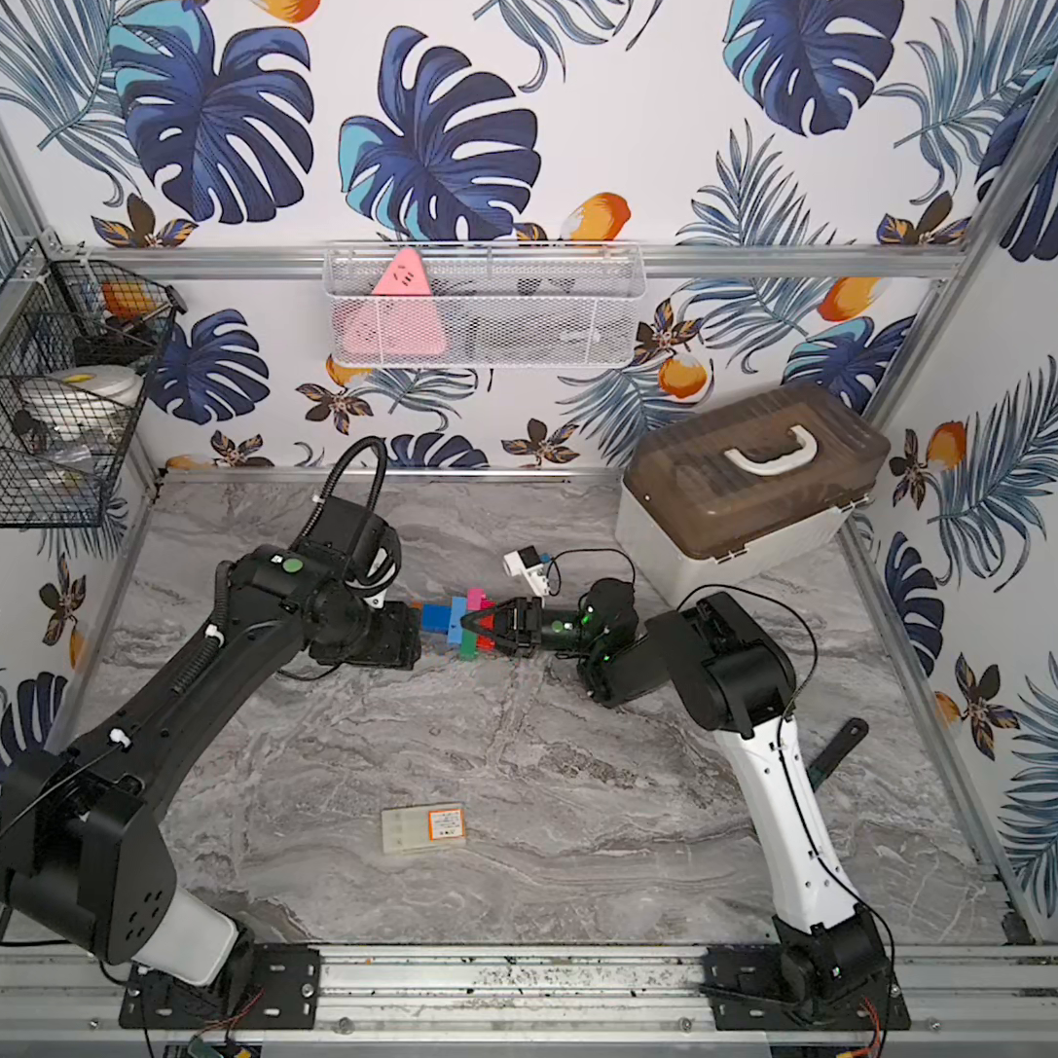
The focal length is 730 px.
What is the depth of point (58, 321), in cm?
95.2
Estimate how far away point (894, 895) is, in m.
0.824
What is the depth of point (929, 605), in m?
1.053
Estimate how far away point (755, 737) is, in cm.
67.2
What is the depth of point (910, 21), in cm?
76.3
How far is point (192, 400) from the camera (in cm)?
117.0
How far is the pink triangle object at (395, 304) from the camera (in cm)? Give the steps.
Physical span ≈ 12.7 cm
Opposite edges: (395, 251), (395, 356)
Span in the image = 356 - 251 = 105 px
Distance from the camera = focal length × physical span / span in the image = 730 × 12.7 / 105 = 88.3 cm
